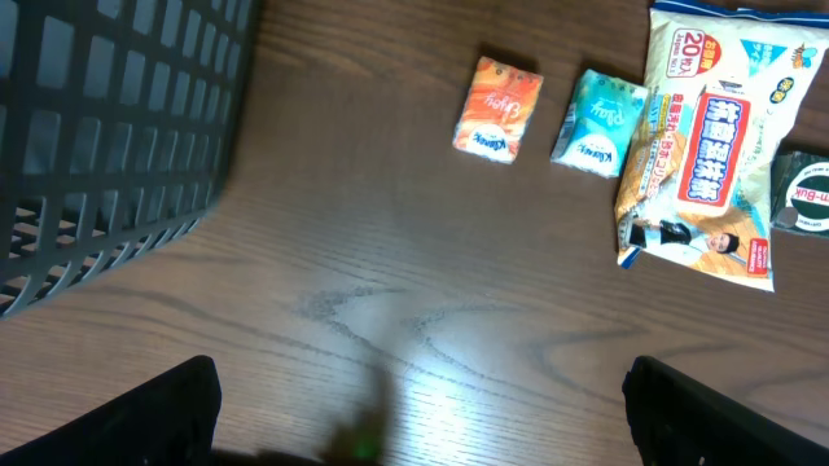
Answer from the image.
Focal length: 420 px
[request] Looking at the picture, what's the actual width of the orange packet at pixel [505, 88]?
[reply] Maybe 2.0 inches.
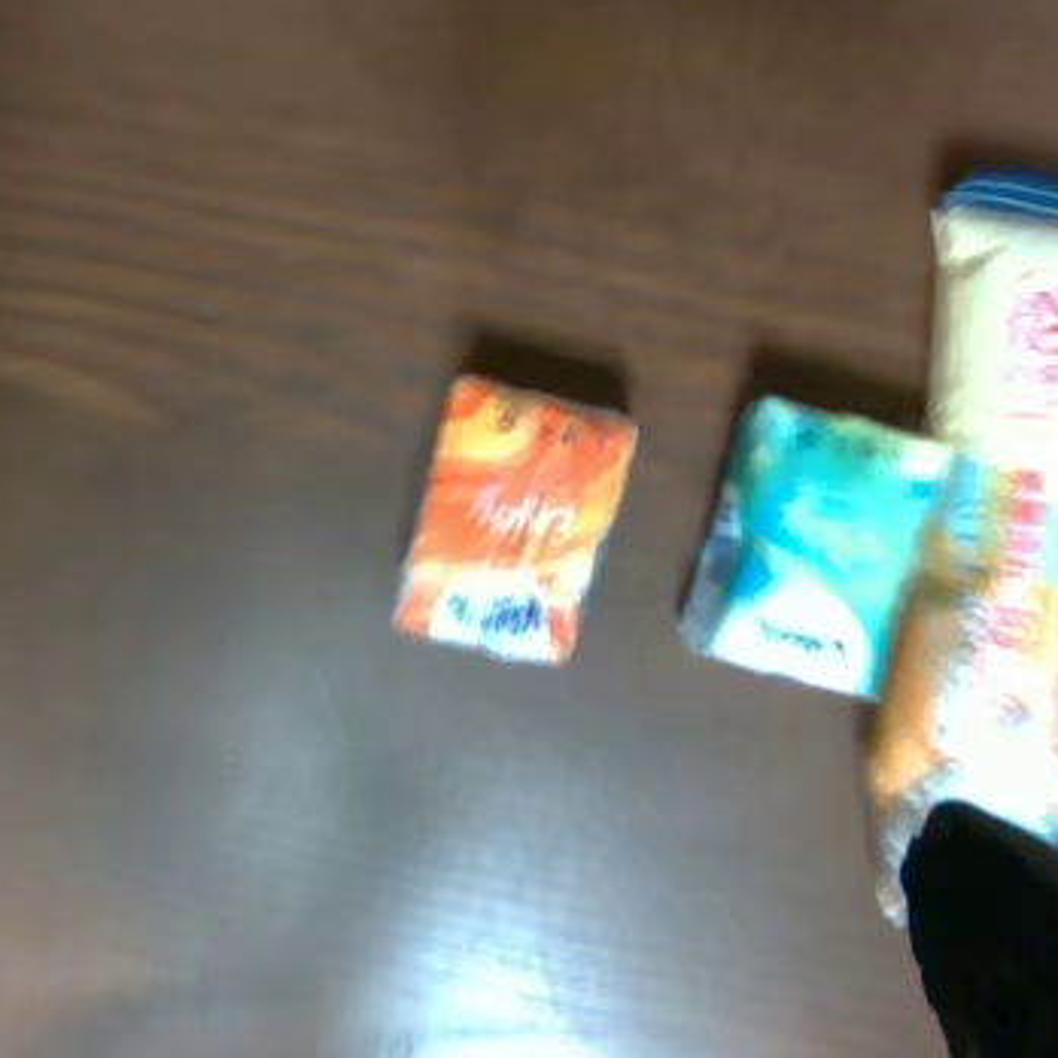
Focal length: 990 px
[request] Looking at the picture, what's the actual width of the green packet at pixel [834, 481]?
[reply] Maybe 2.1 inches.
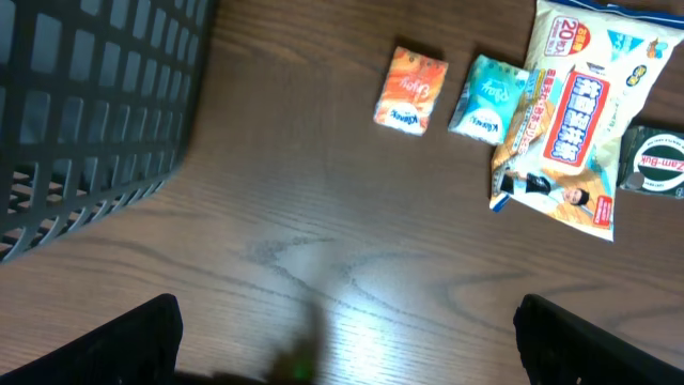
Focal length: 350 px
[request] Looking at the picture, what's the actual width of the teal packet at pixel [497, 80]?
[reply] Maybe 2.0 inches.
